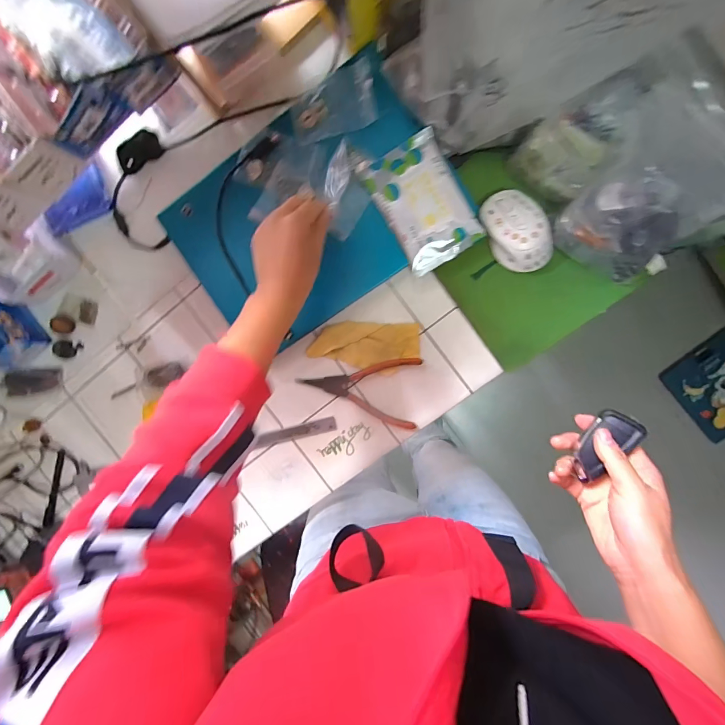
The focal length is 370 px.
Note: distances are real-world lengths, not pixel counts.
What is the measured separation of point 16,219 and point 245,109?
0.964 ft

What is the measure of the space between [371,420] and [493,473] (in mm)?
883

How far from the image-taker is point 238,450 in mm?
280

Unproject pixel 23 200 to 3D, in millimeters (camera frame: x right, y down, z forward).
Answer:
(-347, -166, 380)

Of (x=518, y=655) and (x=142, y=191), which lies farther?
(x=142, y=191)

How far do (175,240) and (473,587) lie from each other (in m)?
0.521

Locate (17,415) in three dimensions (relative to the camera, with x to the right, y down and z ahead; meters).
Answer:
(-0.518, 0.080, 0.557)

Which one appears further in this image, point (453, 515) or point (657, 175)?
point (453, 515)

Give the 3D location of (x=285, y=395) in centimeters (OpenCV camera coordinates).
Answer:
(-10.7, 4.6, 51.6)

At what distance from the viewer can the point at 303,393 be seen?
51.6 cm

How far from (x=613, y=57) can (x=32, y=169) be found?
54.6cm

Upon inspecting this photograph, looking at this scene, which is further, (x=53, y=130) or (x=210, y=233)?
(x=210, y=233)

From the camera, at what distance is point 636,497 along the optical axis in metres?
0.296

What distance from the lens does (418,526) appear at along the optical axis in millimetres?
412

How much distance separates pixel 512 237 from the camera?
0.434m

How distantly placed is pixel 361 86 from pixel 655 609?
569 millimetres

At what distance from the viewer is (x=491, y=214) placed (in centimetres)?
44.5

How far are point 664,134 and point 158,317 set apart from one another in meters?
0.606

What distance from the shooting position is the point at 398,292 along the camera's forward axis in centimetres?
48.7

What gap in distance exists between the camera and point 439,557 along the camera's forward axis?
0.355 m

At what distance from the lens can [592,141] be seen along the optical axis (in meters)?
0.374

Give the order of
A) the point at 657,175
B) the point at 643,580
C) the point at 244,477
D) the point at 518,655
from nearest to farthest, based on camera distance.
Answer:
the point at 518,655 → the point at 643,580 → the point at 657,175 → the point at 244,477

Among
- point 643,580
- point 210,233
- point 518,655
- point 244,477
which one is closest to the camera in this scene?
point 518,655
